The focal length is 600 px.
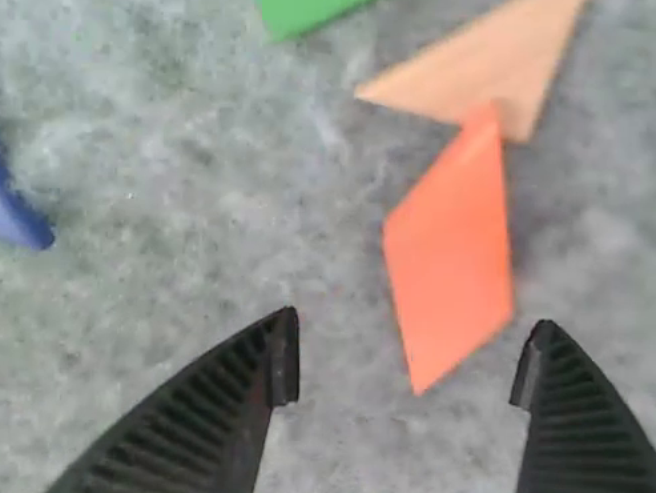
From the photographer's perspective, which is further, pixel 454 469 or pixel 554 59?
pixel 454 469

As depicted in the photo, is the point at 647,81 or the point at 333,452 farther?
the point at 333,452

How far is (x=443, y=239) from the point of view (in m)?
0.136

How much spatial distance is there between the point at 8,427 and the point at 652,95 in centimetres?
19.3

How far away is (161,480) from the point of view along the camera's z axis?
8.5cm

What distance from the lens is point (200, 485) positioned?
0.085 m

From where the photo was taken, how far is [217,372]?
10.7 centimetres

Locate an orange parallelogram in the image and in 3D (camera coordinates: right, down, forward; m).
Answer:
(453,253), at (0.029, 0.002, 0.137)

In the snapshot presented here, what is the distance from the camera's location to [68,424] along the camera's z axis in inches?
7.08

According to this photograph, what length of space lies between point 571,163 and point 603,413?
59 millimetres

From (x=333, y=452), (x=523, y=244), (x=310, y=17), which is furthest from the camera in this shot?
(x=333, y=452)

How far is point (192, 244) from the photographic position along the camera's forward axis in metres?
0.150

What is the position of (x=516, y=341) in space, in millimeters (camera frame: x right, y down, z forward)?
(49, 25, 156)

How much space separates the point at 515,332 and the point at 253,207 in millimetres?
74

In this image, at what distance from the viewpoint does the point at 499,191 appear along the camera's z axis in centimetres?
13.1

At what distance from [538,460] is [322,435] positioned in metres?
0.096

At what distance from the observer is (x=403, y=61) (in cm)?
12.7

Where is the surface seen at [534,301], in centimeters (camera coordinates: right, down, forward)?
(5.2, 1.4, 15.1)

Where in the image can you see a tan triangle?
[492,53]
